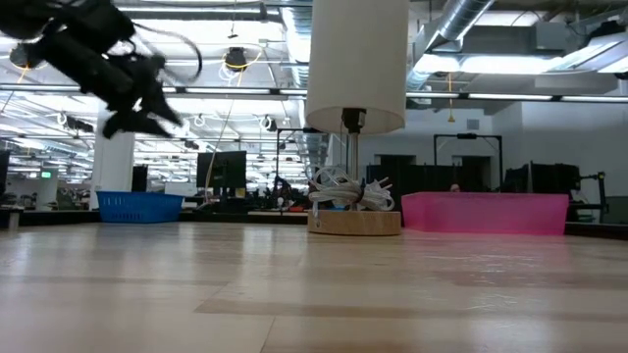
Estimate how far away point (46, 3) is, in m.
0.43
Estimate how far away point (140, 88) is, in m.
0.47
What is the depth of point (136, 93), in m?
0.50
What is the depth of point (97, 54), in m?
0.48
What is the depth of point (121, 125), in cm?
53.4
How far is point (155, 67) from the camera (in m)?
0.47
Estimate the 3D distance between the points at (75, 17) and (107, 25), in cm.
4.1
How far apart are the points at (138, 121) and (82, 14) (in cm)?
17.3
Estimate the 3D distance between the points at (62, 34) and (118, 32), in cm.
7.8
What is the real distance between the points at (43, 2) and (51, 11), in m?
0.01
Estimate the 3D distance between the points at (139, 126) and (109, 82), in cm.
8.0
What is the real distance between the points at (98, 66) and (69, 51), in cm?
3.8
